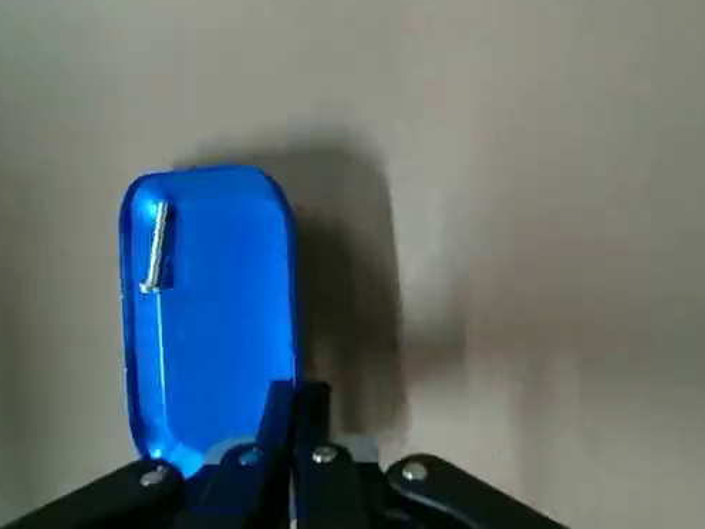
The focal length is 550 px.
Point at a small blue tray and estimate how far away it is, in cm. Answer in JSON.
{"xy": [211, 337], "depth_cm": 16.8}
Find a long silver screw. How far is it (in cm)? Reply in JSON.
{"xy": [151, 285], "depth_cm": 16.7}
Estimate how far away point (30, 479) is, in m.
0.280
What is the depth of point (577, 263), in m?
0.141
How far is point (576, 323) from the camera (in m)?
0.143
